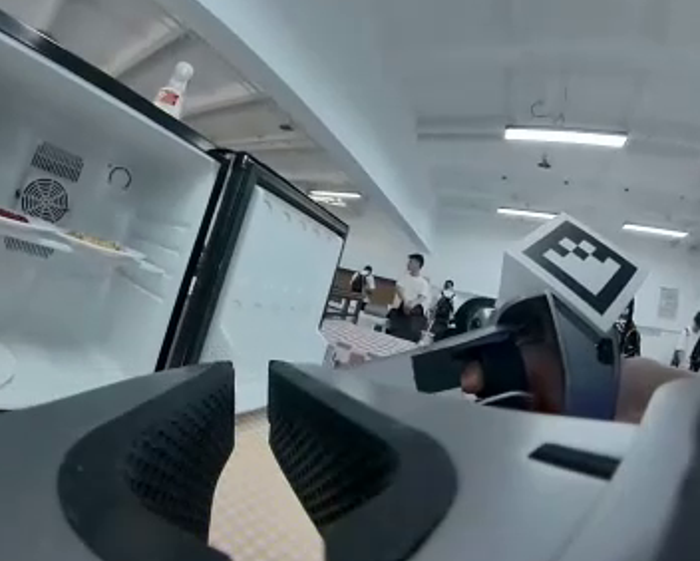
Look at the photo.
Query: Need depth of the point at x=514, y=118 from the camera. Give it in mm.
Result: Approximately 3773 mm
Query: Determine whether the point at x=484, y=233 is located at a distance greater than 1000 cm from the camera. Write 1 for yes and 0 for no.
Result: 0
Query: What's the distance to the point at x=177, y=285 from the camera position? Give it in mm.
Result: Approximately 422 mm
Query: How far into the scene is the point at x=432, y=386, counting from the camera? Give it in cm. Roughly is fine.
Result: Approximately 15 cm
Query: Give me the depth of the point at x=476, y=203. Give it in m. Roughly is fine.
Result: Approximately 6.30 m
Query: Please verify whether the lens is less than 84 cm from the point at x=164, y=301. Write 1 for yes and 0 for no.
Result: 1
